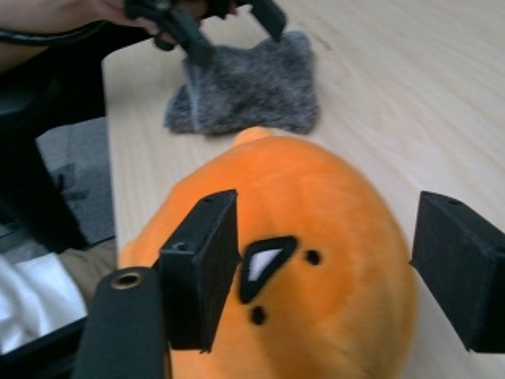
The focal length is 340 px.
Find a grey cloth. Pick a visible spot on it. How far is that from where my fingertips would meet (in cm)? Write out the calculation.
Where the fingertips would meet: at (320, 216), depth: about 11.2 cm
Grey cloth: at (253, 89), depth: about 31.2 cm
Ahead = object depth - fingertip depth = 31.2 - 11.2 = 20.0 cm
Right of the fingertips: about -4.5 cm
Down from the fingertips: about -10.1 cm
Straight-line distance = sqrt(ahead^2 + right^2 + down^2) = sqrt(20.0^2 + (-4.5)^2 + (-10.1)^2) = 22.9 cm
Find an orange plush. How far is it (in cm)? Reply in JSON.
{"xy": [317, 321], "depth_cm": 10.8}
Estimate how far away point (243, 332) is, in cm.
11.1
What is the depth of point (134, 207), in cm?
29.0
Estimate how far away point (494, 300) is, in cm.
7.0
